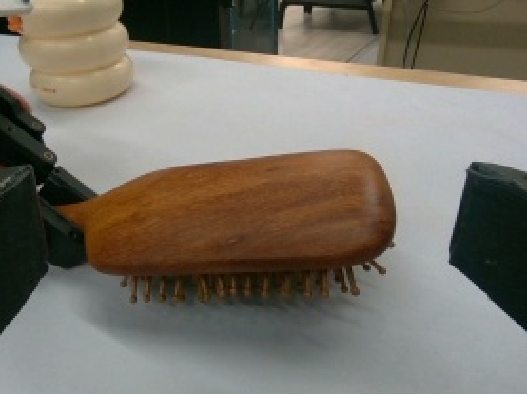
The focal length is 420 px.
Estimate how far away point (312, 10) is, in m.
3.970
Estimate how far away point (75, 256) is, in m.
0.200
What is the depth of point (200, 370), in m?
0.157
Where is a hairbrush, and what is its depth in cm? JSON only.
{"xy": [261, 227], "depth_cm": 15.3}
